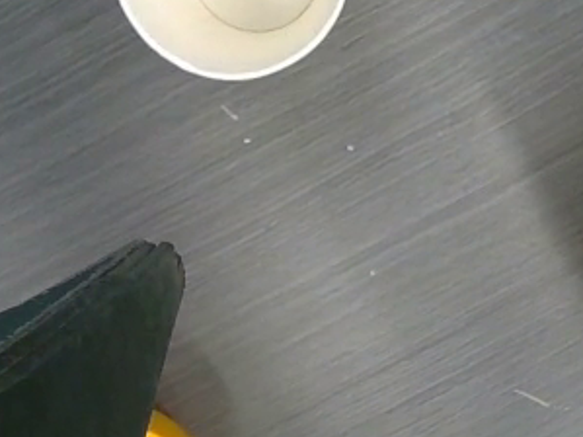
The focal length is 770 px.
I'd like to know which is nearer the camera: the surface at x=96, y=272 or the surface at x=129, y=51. the surface at x=96, y=272
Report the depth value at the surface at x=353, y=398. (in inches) 18.1 in
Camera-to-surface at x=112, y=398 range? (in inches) 4.9 in
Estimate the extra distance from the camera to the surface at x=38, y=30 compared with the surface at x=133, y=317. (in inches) 11.0 in
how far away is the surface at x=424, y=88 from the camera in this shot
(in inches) 16.0 in
